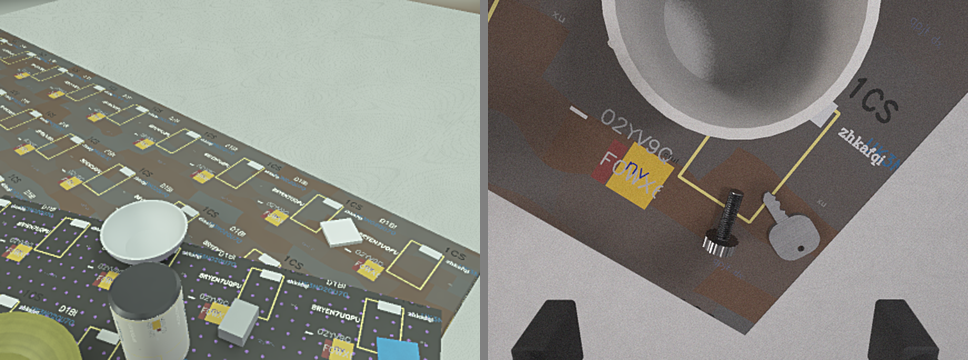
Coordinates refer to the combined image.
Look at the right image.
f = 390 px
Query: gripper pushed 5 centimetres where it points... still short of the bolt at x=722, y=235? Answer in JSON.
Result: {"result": true}
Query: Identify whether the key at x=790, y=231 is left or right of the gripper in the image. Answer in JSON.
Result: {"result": "right"}
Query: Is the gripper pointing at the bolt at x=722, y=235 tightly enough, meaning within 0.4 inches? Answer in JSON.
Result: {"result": false}
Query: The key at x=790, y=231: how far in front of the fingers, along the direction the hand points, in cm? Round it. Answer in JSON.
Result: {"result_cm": 11}
